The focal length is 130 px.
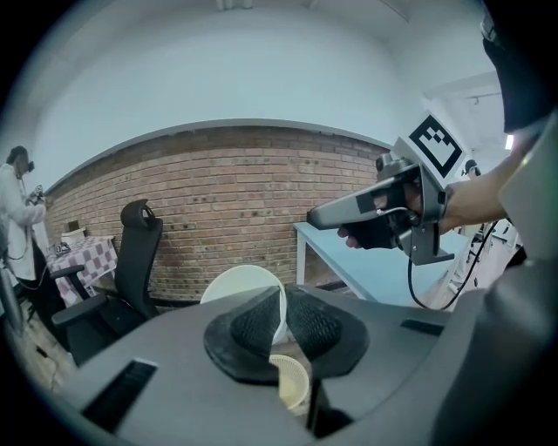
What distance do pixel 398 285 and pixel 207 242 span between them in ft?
3.454

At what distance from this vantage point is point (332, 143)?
89.0 centimetres

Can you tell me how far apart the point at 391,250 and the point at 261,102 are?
41.03 inches

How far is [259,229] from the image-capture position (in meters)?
0.932

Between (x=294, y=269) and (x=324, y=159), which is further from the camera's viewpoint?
(x=294, y=269)

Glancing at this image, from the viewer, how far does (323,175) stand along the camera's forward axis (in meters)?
0.939

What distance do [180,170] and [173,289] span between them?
3.292ft

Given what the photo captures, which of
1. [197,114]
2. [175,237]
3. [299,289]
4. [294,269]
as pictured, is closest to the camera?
[299,289]

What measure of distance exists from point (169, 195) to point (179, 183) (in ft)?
0.373

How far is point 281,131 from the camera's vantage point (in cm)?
79.9

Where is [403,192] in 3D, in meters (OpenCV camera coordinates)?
(0.128, -0.031, 0.109)

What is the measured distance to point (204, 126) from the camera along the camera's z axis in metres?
0.633

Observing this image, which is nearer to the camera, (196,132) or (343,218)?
(343,218)

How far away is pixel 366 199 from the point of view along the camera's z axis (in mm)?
118

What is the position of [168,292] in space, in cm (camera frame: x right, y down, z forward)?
(-102.1, 64.1, 89.1)

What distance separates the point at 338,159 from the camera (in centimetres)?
93.3

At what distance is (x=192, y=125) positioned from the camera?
22.95 inches

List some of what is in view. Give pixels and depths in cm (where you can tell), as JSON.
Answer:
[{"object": "office chair", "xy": [136, 261]}, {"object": "brick wall", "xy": [243, 191], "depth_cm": 84.8}]
